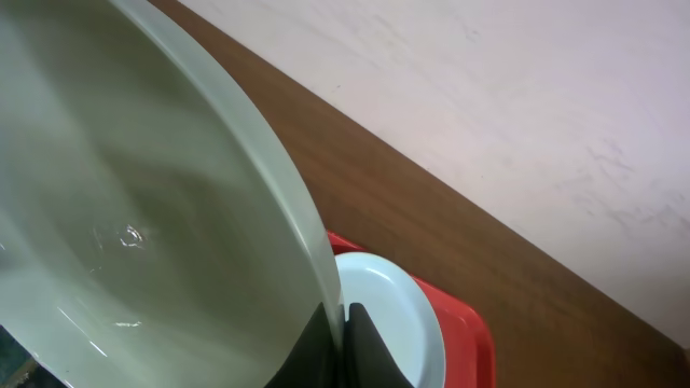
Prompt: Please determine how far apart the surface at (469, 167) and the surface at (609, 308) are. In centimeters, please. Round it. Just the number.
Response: 43

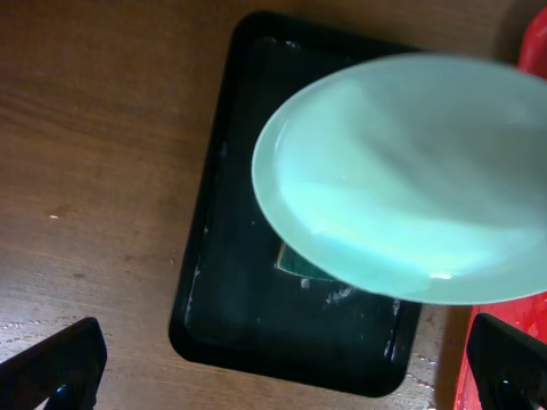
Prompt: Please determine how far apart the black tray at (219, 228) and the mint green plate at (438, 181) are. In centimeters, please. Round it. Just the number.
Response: 18

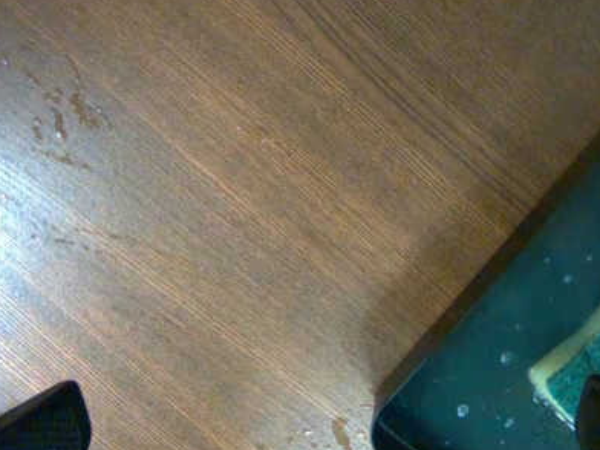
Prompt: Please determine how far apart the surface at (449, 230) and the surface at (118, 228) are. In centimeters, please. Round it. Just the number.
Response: 21

